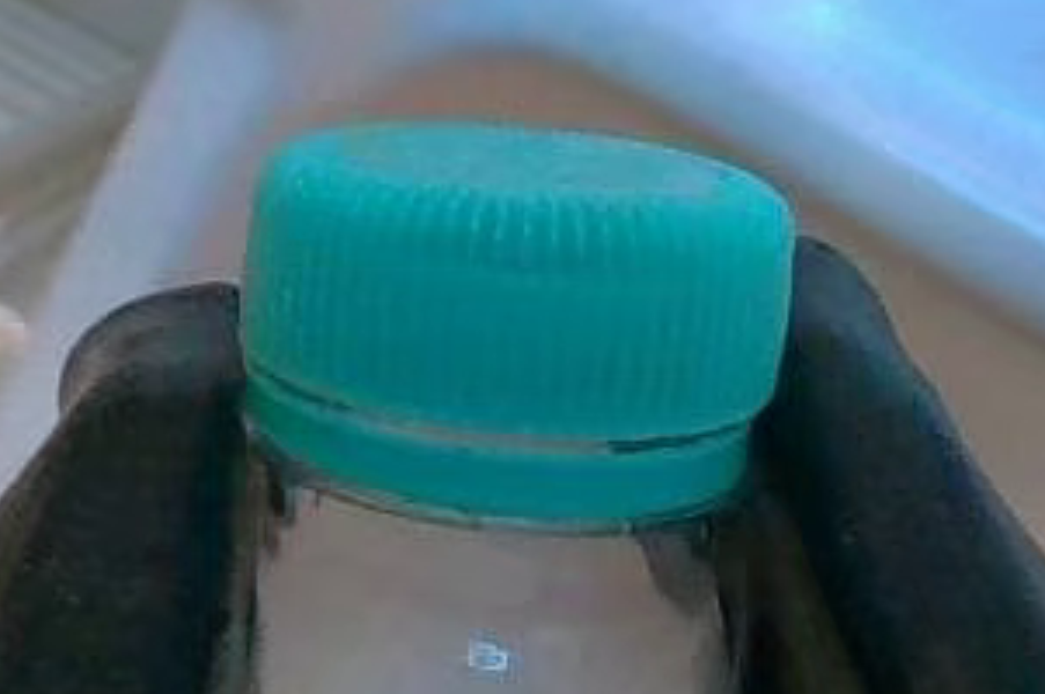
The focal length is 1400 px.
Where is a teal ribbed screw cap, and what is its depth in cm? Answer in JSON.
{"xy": [512, 324], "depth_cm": 6.8}
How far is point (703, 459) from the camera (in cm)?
7.2
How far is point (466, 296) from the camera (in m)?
0.069
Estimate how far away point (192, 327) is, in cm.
8.6
